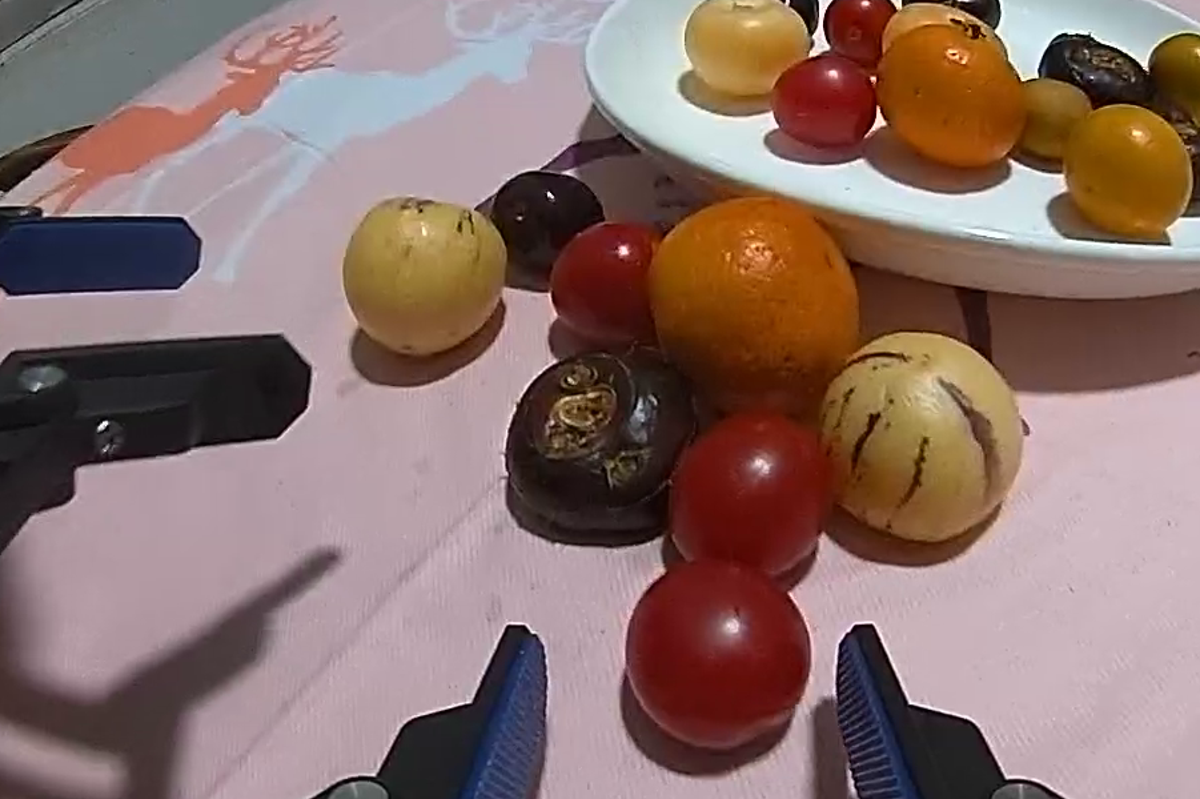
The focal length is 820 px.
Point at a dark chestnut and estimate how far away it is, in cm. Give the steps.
Pixel: (603, 425)
Endpoints: (600, 350), (600, 541)
Span in the image = 541 - 350 = 191 px
Real span: about 3.9 cm
Distance from the camera = focal length * real span / span in the image = 820 * 3.9 / 191 = 16.7 cm
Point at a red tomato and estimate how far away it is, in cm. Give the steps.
Pixel: (722, 653)
Endpoints: (718, 561), (718, 749)
Span in the image = 749 - 561 = 188 px
Real span: about 2.9 cm
Distance from the camera = focal length * real span / span in the image = 820 * 2.9 / 188 = 12.6 cm
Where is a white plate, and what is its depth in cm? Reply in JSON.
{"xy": [958, 239], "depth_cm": 16.3}
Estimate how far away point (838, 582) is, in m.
0.15
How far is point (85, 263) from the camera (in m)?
0.16
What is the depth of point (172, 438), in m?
0.11
